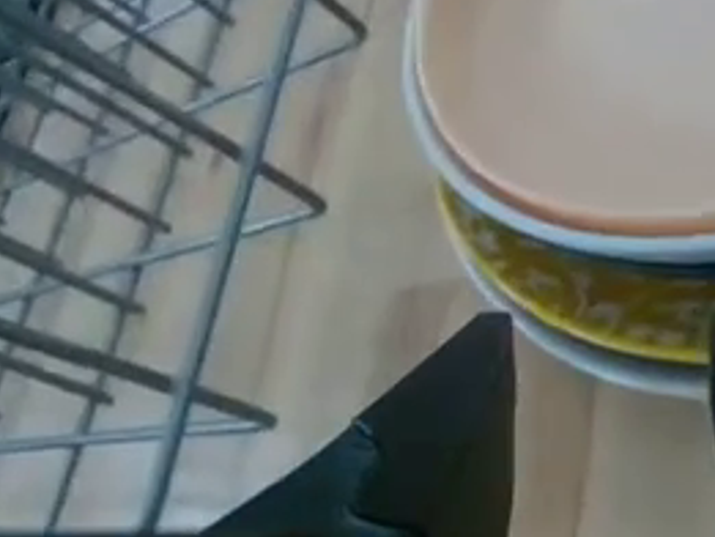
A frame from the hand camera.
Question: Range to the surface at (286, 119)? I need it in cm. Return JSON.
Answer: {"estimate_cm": 39.7}

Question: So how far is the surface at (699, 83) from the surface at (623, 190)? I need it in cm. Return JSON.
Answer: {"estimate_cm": 3.8}

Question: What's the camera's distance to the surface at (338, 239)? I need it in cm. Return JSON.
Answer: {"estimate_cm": 33.6}

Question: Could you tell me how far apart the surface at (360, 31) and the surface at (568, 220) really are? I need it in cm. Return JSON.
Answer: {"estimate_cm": 23.8}

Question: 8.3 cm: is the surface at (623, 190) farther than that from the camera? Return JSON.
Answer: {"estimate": true}

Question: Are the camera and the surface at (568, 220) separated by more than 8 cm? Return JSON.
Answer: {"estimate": true}

